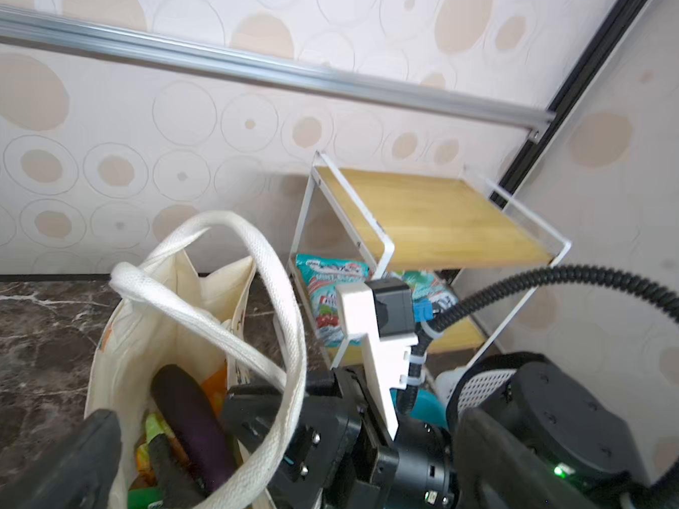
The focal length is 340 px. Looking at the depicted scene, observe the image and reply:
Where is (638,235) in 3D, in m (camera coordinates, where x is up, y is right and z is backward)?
(0.035, 0.527, -0.705)

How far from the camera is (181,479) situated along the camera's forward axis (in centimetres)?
32.8

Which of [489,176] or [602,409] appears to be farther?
[489,176]

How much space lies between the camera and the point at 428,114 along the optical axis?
70.4 cm

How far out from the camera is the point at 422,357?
246mm

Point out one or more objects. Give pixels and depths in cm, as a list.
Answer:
- eggplant (191,416): 36.2 cm
- bag (139,338): 31.6 cm

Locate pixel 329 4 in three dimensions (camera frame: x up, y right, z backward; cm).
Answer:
(35.7, -1.8, -50.5)

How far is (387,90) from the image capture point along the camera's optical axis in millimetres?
599

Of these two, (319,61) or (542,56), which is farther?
(542,56)

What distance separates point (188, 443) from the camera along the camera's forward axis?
1.145ft

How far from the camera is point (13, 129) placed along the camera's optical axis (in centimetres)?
43.4

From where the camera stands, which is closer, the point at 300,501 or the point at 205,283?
the point at 300,501

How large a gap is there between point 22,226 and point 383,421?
682mm

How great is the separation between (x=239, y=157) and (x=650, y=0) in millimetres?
773

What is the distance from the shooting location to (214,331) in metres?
0.203

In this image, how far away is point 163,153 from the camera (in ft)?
1.807

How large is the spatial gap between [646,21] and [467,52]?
31.4cm

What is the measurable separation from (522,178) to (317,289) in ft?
2.057
